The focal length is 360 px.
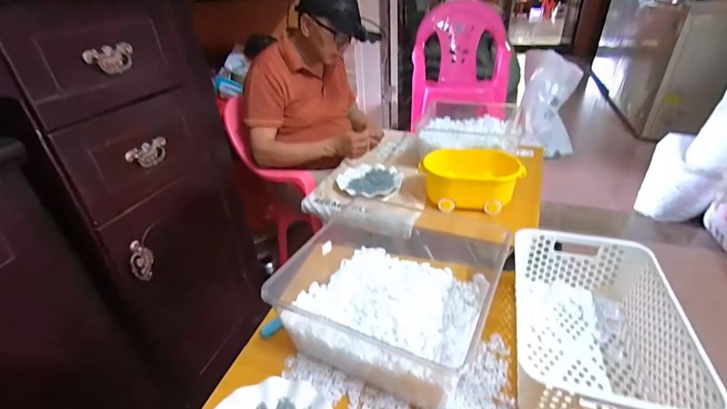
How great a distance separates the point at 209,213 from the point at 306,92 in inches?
21.52

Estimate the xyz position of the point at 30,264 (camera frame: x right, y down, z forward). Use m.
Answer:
(-0.514, 0.092, 0.563)

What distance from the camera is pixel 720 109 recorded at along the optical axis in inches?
57.90

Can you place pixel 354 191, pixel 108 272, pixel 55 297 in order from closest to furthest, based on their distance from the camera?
1. pixel 55 297
2. pixel 108 272
3. pixel 354 191

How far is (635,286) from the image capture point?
60.0 cm

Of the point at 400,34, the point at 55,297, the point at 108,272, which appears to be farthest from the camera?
the point at 400,34

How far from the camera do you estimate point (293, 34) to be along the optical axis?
4.166 ft

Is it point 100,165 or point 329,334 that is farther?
point 100,165

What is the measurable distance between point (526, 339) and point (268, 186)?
1.22 metres

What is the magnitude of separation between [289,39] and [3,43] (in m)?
0.85

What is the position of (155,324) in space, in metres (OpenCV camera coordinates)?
(-0.482, 0.279, 0.845)

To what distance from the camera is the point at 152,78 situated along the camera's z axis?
0.70 metres

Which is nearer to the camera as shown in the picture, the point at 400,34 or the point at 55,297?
the point at 55,297

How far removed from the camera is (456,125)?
122.4 cm

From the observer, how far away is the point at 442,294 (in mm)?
643

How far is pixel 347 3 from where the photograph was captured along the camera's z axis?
43.68 inches

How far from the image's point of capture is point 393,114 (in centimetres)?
271.8

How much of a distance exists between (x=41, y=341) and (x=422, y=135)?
3.143 ft

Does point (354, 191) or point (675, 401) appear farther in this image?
point (354, 191)

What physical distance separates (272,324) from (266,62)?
84.7 centimetres

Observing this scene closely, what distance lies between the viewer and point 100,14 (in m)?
0.60

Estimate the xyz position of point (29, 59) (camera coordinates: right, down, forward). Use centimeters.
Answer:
(-46.9, -20.4, 51.3)

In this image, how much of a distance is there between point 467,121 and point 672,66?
177.9 cm
